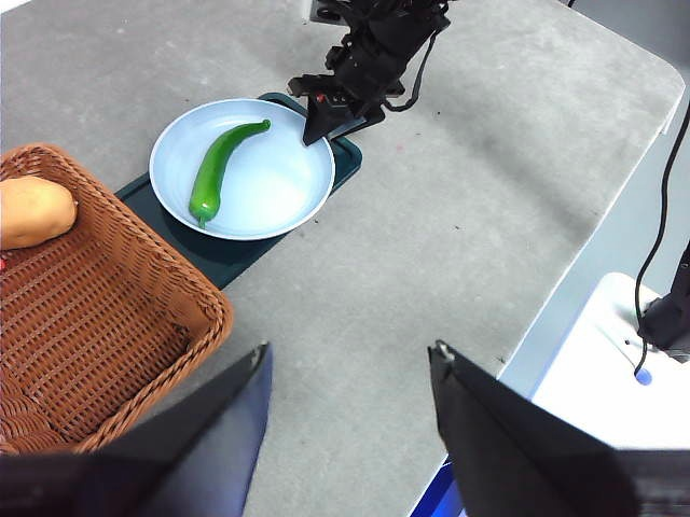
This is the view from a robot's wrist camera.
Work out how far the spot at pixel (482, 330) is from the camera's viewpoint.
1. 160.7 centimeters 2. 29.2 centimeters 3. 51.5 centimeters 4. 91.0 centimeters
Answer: 3
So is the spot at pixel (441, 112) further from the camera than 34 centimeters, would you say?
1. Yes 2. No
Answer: 1
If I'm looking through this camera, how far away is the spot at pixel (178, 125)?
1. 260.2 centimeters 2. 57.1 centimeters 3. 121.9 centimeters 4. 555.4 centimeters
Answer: 2
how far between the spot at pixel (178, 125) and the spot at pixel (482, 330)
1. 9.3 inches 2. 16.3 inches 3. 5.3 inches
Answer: 2
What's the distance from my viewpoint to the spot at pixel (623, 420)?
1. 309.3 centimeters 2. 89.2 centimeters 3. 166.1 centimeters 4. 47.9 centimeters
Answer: 4
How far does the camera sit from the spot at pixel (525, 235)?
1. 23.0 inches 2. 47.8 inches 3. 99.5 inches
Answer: 1
